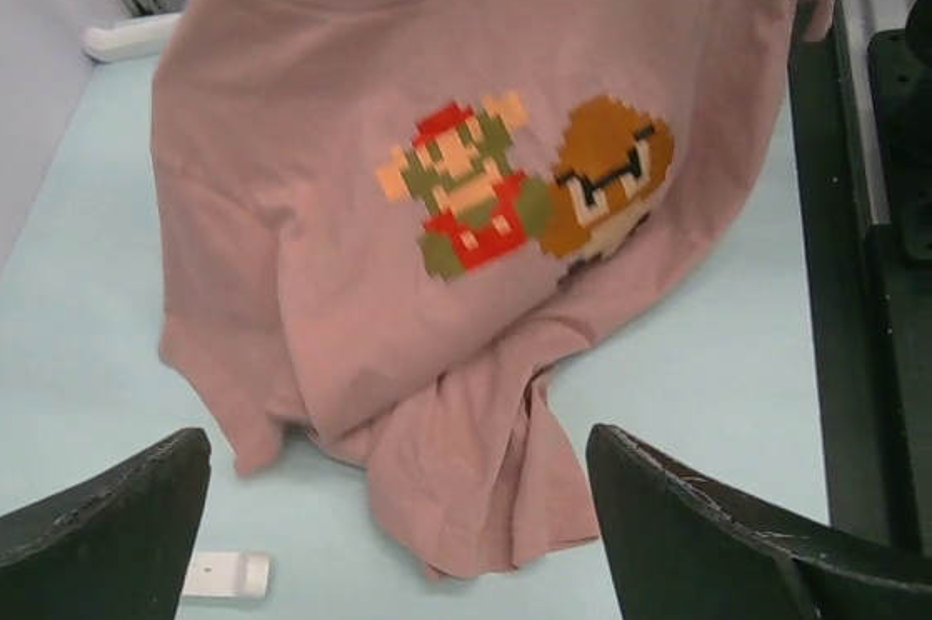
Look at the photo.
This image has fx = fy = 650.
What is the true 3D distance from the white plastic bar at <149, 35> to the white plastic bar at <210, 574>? roughly 23.4 inches
